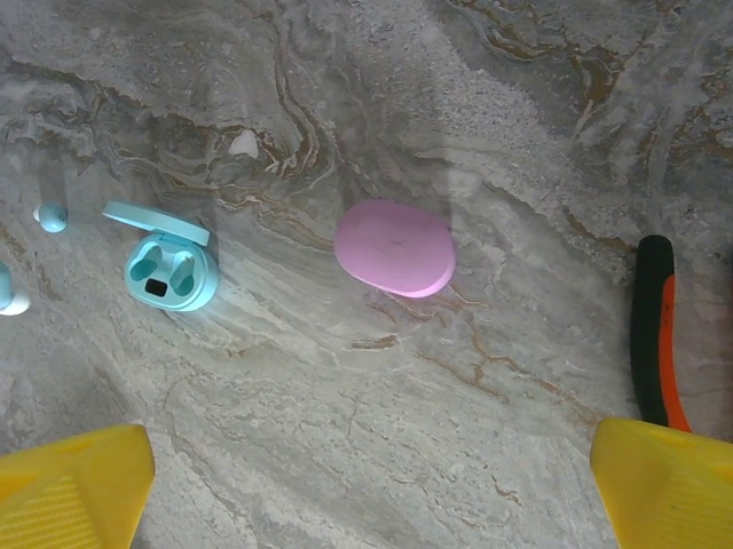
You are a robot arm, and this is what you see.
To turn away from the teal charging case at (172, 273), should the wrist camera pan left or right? right
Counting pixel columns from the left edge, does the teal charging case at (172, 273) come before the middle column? yes
